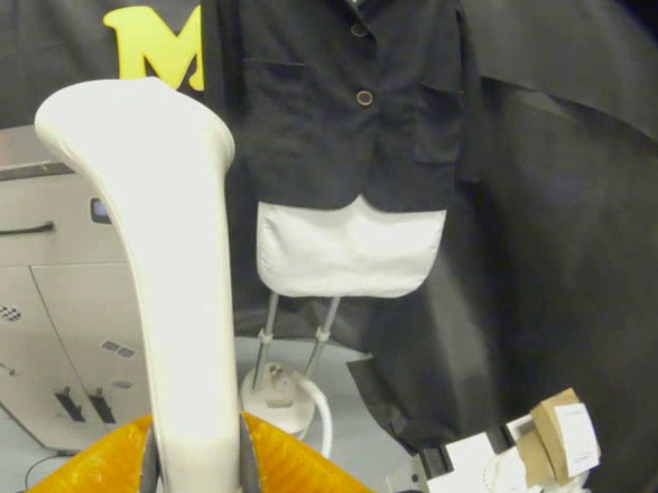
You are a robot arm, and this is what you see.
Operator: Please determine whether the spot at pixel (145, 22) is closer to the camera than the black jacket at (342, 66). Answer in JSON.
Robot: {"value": false}
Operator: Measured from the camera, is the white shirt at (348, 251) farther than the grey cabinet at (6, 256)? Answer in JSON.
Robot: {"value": true}
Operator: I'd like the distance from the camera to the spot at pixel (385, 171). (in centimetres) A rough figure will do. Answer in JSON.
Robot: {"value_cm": 56}
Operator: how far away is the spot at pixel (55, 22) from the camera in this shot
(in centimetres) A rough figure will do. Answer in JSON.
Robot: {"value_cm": 54}
